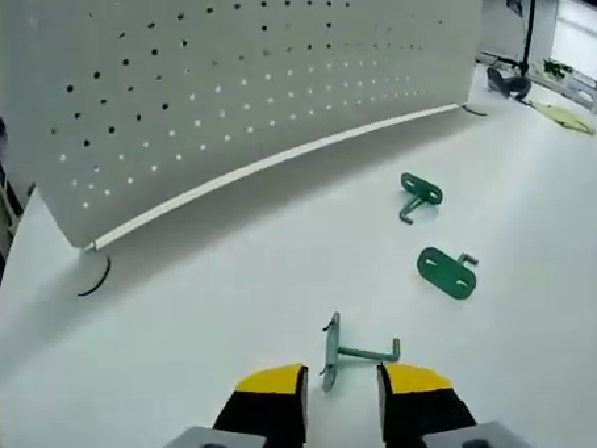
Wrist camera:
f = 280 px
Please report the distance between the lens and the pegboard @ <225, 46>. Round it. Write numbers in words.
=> Twenty-one centimetres.
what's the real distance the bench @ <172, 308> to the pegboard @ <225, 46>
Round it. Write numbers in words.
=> Twenty-two centimetres.
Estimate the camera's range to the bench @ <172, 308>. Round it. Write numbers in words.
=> Eighteen centimetres.
